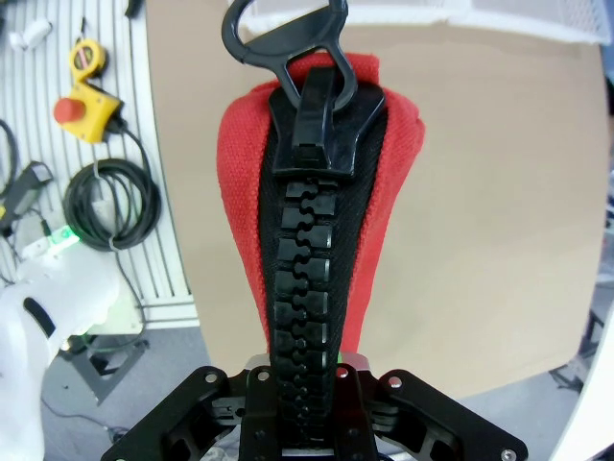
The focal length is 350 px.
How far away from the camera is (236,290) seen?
409 mm

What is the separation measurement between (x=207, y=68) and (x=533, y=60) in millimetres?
385

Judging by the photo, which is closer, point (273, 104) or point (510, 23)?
point (273, 104)

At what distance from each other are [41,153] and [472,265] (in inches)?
27.63

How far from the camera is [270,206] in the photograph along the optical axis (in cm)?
8.7

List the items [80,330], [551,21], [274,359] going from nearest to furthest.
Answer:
[274,359]
[551,21]
[80,330]

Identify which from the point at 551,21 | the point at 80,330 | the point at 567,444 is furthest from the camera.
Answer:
the point at 567,444

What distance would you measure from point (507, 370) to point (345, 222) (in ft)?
1.738

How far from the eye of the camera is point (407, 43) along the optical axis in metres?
0.325

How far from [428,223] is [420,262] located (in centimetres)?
4.9

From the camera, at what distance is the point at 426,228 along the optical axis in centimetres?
38.8

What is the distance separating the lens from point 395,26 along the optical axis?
318mm

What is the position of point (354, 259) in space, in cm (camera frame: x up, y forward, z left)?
(-0.6, 8.6, -1.2)

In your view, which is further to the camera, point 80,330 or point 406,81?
point 80,330

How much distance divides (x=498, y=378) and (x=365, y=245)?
0.523 meters

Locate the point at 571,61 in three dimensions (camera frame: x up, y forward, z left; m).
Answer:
(0.230, 0.321, -0.347)

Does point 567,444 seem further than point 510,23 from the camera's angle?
Yes

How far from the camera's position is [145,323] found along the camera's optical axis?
0.567 meters

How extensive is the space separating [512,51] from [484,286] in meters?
0.299

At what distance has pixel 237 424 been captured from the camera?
0.105 metres

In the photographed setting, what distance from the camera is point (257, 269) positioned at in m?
0.093

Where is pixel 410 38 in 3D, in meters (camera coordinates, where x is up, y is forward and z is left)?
(0.213, 0.323, -0.110)

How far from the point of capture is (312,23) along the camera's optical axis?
8.5 centimetres
